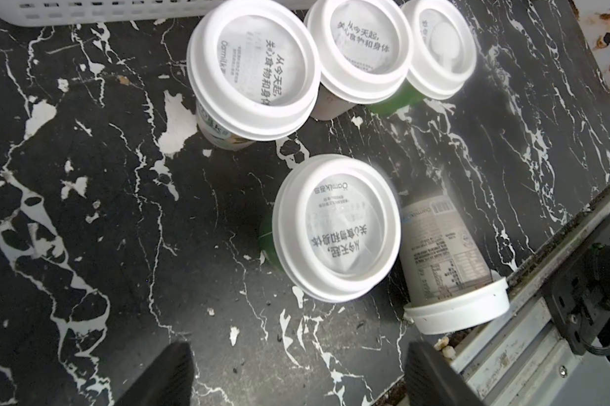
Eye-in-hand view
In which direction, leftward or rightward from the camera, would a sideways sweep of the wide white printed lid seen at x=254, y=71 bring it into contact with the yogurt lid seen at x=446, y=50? rightward
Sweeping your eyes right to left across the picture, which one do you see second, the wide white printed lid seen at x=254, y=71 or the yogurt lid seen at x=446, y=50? the wide white printed lid
